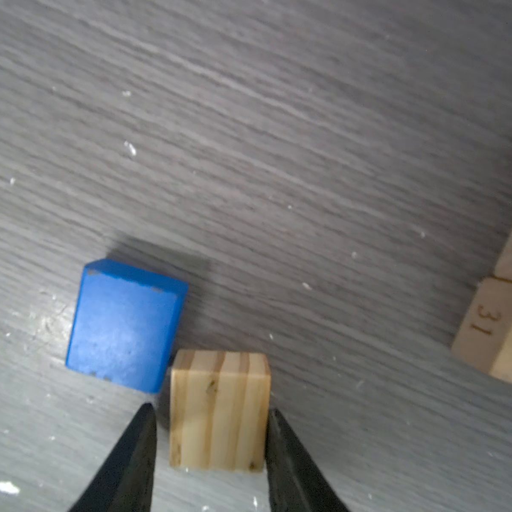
**To lose sight of the blue cube at column 124, row 323 as quickly as possible by panning, which way should the camera go, left or right?
Options: left | right**
right

**One statement says the blue cube at column 124, row 323 is right of the image centre; another says it is left. Which should be rejected, the first or the second?
Options: the first | the second**
the first

